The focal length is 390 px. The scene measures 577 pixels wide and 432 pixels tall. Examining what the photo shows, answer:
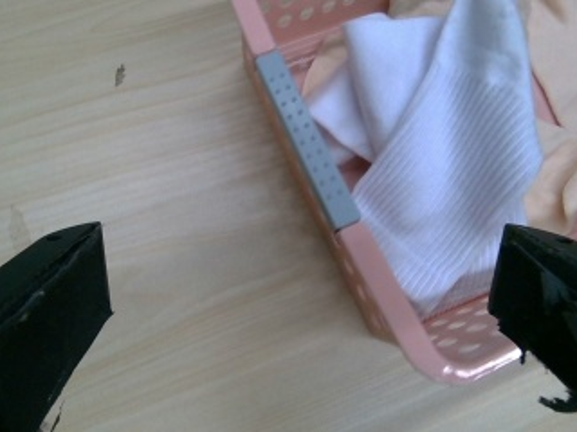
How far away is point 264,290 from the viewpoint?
0.720ft

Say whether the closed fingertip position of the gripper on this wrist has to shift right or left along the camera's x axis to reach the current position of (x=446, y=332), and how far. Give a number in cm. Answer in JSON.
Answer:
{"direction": "right", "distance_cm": 6.9}

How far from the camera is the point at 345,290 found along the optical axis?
0.225 metres

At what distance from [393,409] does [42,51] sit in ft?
0.992

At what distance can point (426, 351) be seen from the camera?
137 mm

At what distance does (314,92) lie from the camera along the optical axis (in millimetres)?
226

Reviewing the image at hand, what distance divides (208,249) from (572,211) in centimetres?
21.0

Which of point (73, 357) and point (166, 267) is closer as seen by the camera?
point (73, 357)

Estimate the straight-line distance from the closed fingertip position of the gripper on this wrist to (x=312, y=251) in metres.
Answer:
0.116

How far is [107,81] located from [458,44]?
20.2cm

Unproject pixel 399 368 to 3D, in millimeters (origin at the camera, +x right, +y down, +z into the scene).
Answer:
(60, 83, 217)

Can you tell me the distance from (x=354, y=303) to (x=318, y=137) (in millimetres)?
110

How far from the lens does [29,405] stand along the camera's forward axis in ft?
0.200

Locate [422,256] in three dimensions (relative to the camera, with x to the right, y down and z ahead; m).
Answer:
(0.069, 0.021, 0.207)

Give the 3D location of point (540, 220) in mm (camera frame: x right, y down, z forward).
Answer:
(146, 3, 237)

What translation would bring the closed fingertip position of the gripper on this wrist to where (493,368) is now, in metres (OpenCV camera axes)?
(0.067, 0.045, 0.024)

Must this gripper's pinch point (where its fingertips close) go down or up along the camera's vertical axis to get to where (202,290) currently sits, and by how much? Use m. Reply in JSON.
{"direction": "down", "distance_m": 0.035}

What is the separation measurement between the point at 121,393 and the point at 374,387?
0.439 ft

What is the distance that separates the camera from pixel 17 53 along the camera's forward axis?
23.8 cm

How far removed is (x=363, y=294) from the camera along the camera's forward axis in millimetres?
201

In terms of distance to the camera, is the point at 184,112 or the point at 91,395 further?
the point at 184,112

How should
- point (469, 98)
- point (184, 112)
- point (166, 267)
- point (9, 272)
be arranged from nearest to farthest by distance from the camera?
point (9, 272) < point (469, 98) < point (166, 267) < point (184, 112)

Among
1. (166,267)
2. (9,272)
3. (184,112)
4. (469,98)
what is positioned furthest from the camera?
(184,112)

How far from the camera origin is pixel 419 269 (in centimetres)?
20.6

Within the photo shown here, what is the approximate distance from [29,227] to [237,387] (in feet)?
0.484

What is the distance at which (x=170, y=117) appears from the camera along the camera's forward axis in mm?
238

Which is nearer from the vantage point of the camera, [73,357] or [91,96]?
[73,357]
